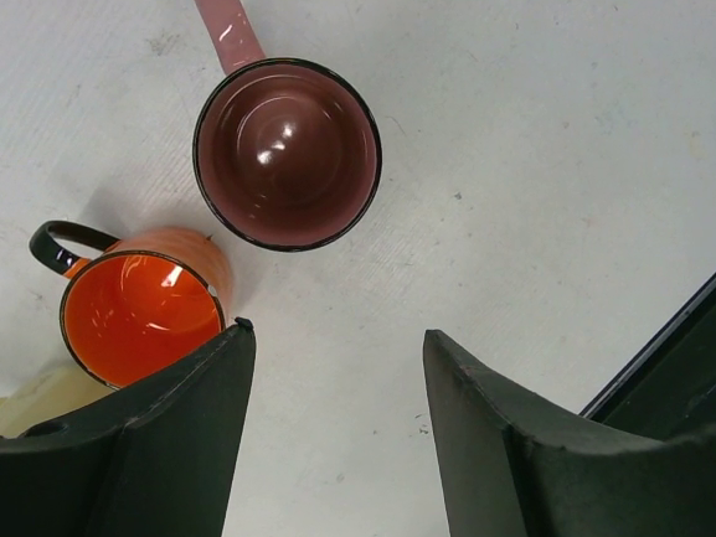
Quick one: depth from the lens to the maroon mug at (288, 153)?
I'd estimate 330 mm.

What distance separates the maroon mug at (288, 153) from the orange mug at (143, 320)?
Estimated: 156 mm.

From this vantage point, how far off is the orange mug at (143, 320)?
It's about 343 mm away.

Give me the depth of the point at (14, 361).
I'd estimate 347 mm.

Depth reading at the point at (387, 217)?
The camera is 359 mm from the point at (387, 217).

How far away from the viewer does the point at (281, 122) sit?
It's 322 mm away.

